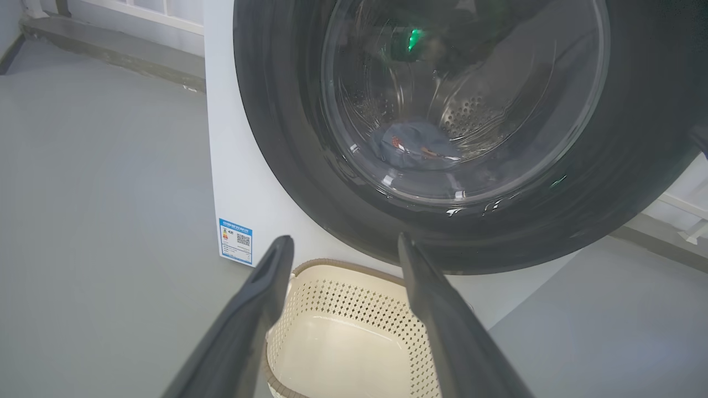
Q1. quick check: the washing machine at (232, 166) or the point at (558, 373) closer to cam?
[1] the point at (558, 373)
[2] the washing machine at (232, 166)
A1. 2

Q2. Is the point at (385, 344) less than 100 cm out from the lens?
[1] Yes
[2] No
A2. 1

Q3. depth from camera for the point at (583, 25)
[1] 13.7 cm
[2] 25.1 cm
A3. 2

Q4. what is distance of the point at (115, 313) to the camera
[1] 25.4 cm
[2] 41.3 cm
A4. 2

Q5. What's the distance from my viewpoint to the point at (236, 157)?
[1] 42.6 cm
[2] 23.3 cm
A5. 1

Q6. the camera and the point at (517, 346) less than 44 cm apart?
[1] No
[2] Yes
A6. 1

